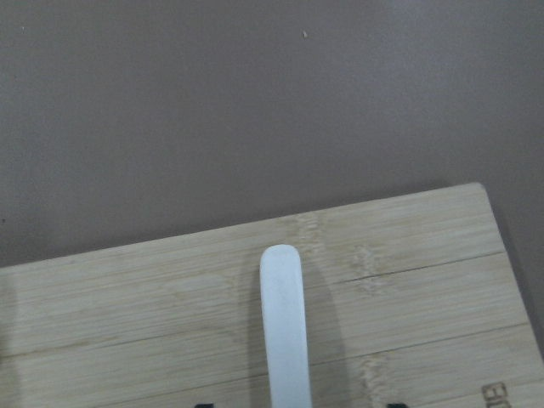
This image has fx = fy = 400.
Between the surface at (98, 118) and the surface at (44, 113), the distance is 3 cm.
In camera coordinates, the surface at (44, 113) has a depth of 21 cm.
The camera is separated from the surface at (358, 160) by 20 cm.
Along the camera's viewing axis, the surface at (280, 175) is 20 cm out.
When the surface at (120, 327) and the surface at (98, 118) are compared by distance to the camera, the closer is the surface at (120, 327).
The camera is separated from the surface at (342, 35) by 22 cm.
